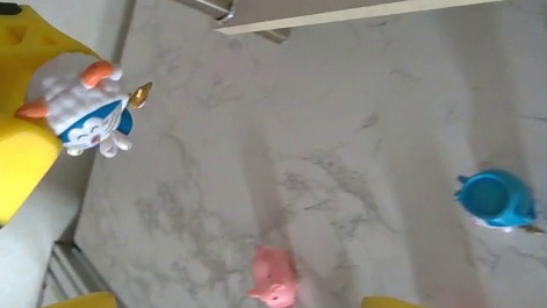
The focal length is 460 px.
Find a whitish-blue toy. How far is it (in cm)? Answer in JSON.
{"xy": [91, 120], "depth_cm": 13.5}
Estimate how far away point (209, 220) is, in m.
0.446
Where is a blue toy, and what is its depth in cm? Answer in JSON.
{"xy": [497, 199], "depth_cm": 21.0}
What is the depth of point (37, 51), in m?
0.148
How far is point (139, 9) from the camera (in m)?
0.663
